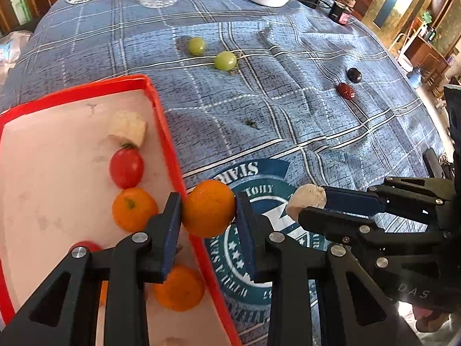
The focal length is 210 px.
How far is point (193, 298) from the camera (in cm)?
11.5
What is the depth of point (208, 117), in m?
0.205
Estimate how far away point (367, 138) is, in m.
0.230
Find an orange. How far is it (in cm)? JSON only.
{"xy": [209, 208], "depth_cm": 10.7}
